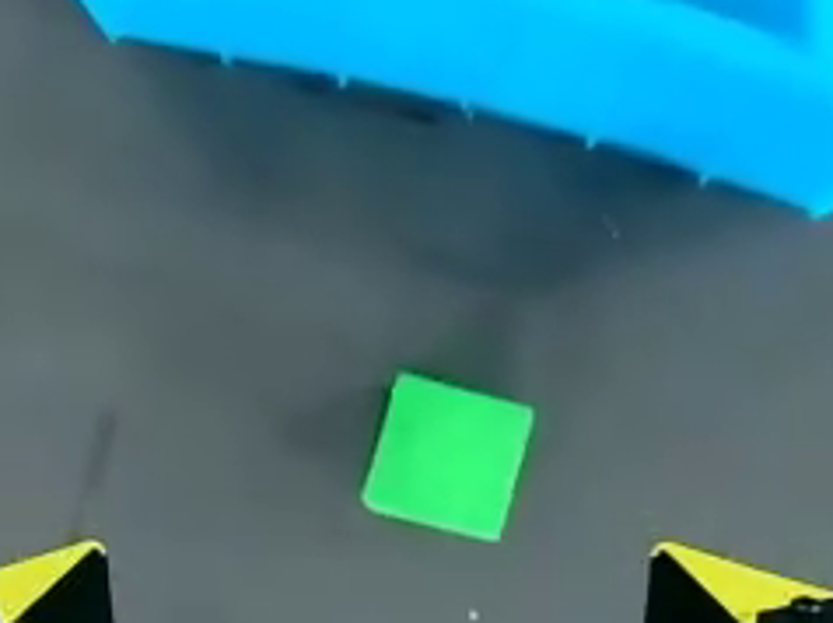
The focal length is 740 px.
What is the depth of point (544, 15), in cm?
13.4
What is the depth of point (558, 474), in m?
0.18
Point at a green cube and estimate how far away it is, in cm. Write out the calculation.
Position in the image: (449, 449)
Opposite edges: (428, 528), (467, 389)
Apparent size = sqrt((467 - 428)**2 + (528 - 389)**2) = 144 px
Actual size ~ 3.0 cm
Distance = focal length * actual size / apparent size = 740 * 3.0 / 144 = 15.4 cm
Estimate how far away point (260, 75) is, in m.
0.20
